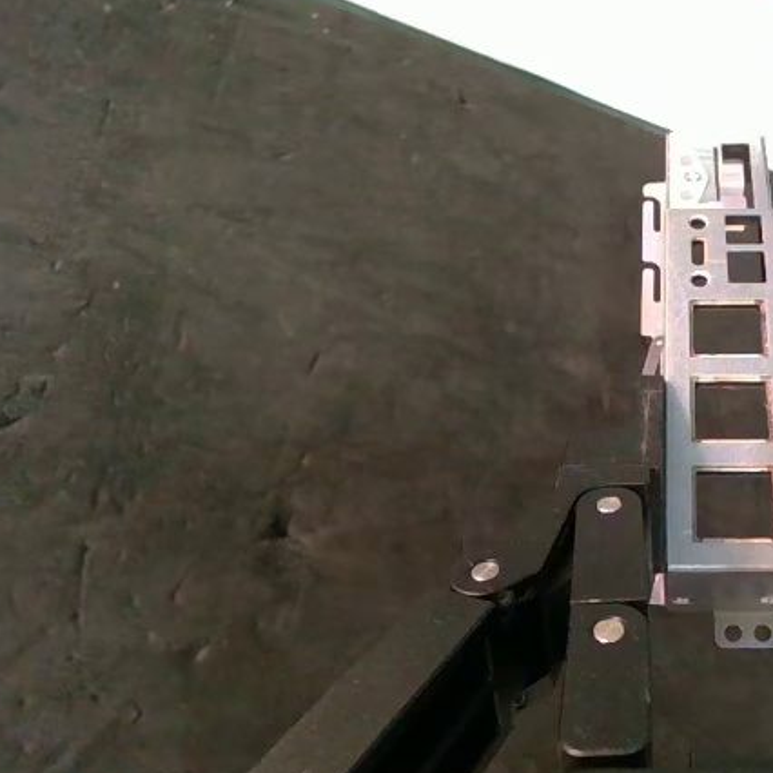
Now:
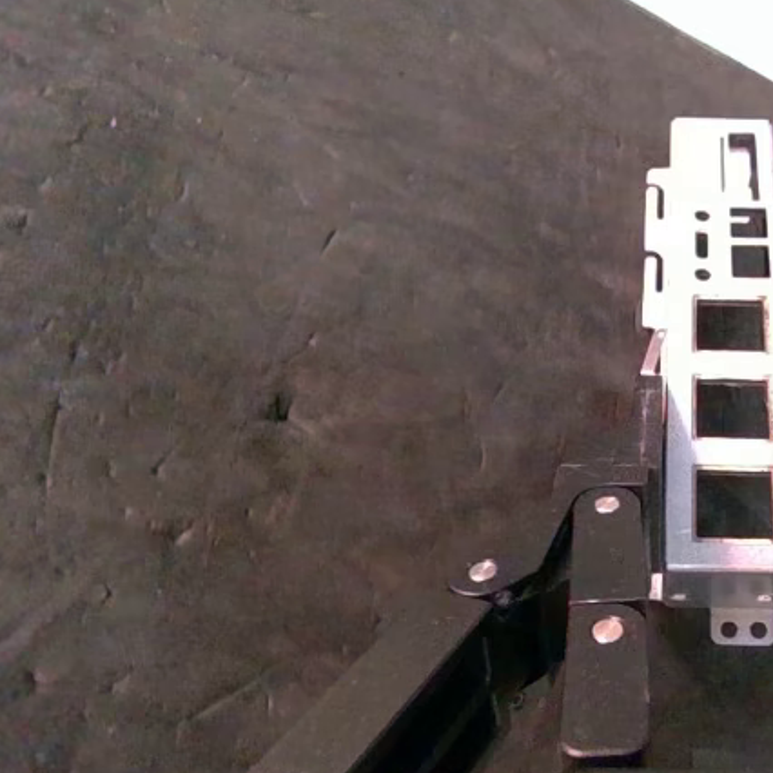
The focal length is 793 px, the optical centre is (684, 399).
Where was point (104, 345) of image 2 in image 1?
[121, 488]
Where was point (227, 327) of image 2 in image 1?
[228, 457]
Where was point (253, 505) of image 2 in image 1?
[261, 618]
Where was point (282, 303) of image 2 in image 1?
[275, 429]
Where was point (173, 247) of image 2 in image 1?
[175, 391]
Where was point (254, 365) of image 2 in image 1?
[254, 489]
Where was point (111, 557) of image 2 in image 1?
[139, 679]
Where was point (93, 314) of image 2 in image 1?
[109, 461]
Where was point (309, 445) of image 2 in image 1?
[308, 556]
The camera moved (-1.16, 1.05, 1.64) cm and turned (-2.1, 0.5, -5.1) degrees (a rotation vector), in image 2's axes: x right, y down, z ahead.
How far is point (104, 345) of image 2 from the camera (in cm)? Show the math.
Match in image 1: (121, 488)
Lens distortion: small
Corrected for the turn = (121, 488) rotated by (2.1, -0.5, 5.1) degrees = (107, 408)
Parallax in y = 408 - 345 = 63 px
Pixels from centre = 408 - 399 = 9 px
Depth = (focal length * move down - pixels from centre * move ahead) / parallax = (793 * 1.05 - 9 * 1.64) / 63 = (832.65 - 14.76) / 63 = 817.89 / 63 = 13.0 cm
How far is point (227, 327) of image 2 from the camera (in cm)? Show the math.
Match in image 1: (228, 457)
Lens distortion: small
Corrected for the turn = (228, 457) rotated by (2.1, -0.5, 5.1) degrees = (217, 387)
Parallax in y = 387 - 327 = 60 px
Pixels from centre = 387 - 399 = -12 px
Depth = (focal length * move down - pixels from centre * move ahead) / parallax = (793 * 1.05 - (-12) * 1.64) / 60 = (832.65 - (-19.68)) / 60 = 852.33 / 60 = 14.2 cm
